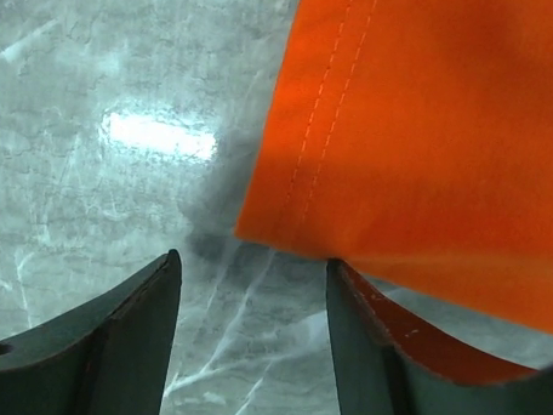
Question: camera to the spot at pixel (46, 266) distance pls
Answer in cm.
Answer: It's about 17 cm away.

Question: What's the distance from my viewpoint to the spot at pixel (546, 180)? Answer in cm.
Answer: 13 cm or so.

Question: Estimate the distance between the camera and the spot at pixel (364, 351). Answer in cm.
Answer: The camera is 9 cm from the spot at pixel (364, 351).

Question: What distance separates the spot at pixel (405, 339) from the camera? Answer in cm.
Answer: Close to 8 cm.

